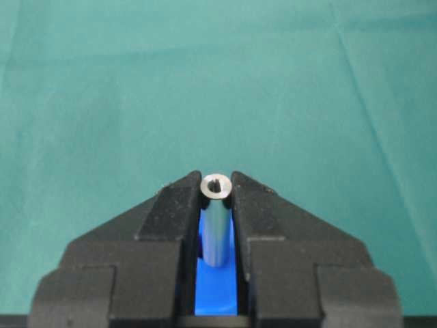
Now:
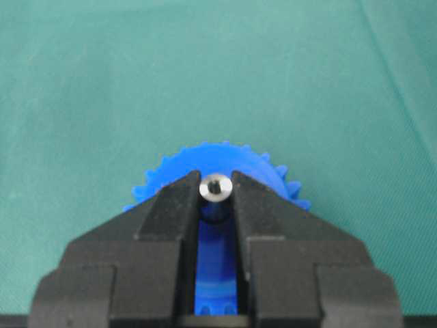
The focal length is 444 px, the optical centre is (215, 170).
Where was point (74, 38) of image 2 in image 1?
[87, 79]
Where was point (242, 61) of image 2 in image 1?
[237, 103]
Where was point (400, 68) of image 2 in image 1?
[378, 112]
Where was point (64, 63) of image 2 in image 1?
[78, 102]
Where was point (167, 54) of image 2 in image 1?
[171, 95]
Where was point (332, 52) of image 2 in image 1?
[318, 96]
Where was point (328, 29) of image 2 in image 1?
[314, 74]
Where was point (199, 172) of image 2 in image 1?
moved
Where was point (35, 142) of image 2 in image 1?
[52, 174]
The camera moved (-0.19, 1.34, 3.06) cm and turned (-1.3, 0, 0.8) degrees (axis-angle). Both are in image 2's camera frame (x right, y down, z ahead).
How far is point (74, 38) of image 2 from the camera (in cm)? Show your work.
Same point in image 1: (87, 79)
Lens distortion: small
With the camera's turn undone = (87, 79) rotated by (1.3, 0, -0.8) degrees = (85, 70)
Parallax in y = 70 − 38 = 32 px
Pixels from centre = 70 − 170 = -100 px
Depth = (focal length × move down − pixels from centre × move ahead) ÷ parallax = (444 × 1.34 − (-100) × 3.06) ÷ 32 = (594.96 − (-306)) ÷ 32 = 900.96 ÷ 32 = 28.2 cm
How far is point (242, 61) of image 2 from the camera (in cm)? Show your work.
Same point in image 1: (237, 103)
Lens distortion: small
With the camera's turn undone = (237, 103) rotated by (1.3, 0, -0.8) degrees = (236, 92)
Parallax in y = 92 − 61 = 31 px
Pixels from centre = 92 − 170 = -78 px
Depth = (focal length × move down − pixels from centre × move ahead) ÷ parallax = (444 × 1.34 − (-78) × 3.06) ÷ 31 = (594.96 − (-238.68)) ÷ 31 = 833.64 ÷ 31 = 26.9 cm
